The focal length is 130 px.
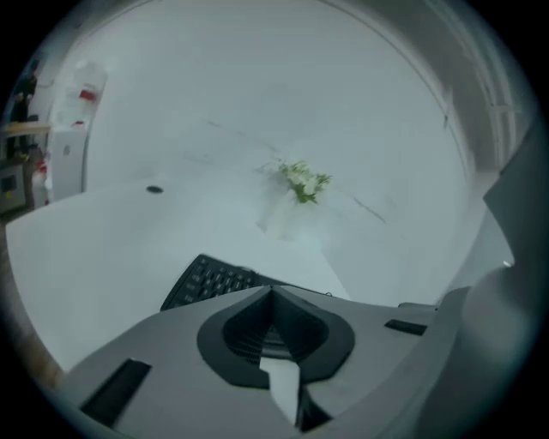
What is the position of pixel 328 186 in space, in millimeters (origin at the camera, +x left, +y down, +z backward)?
(-242, -151, -543)

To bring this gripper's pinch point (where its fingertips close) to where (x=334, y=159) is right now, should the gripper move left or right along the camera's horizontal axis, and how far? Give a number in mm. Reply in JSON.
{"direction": "right", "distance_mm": 254}

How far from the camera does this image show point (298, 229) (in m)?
0.606

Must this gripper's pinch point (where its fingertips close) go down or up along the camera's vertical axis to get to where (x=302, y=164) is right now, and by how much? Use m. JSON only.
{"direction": "up", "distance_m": 0.254}

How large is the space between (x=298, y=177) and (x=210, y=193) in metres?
0.375

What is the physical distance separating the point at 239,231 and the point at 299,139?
0.441m

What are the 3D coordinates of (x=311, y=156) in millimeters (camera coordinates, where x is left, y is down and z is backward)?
(-154, -267, -496)

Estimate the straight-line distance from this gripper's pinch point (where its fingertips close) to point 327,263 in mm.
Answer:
527

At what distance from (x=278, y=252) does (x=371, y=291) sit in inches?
39.02

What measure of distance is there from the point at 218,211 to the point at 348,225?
0.635 meters

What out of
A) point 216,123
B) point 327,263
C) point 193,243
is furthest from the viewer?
point 327,263

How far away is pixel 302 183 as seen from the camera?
0.420 metres

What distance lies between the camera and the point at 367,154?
1.619ft

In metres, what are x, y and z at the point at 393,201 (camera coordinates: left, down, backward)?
(-0.676, -0.110, -0.582)

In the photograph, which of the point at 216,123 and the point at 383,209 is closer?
the point at 216,123

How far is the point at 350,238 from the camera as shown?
64.6 cm

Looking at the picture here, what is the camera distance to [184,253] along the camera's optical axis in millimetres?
265

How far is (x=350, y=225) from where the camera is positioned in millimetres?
617

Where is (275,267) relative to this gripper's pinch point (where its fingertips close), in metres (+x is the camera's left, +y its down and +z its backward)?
(0.005, 0.092, -0.271)

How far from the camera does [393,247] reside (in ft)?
2.301

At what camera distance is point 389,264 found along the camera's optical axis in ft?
2.484

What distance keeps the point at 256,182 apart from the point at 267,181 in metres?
0.043

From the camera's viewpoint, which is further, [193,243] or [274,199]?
[274,199]

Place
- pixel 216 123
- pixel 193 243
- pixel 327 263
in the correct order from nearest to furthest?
pixel 193 243, pixel 216 123, pixel 327 263

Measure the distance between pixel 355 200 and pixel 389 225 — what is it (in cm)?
33.7

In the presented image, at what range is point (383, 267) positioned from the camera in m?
0.763

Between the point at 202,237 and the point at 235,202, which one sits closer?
the point at 202,237
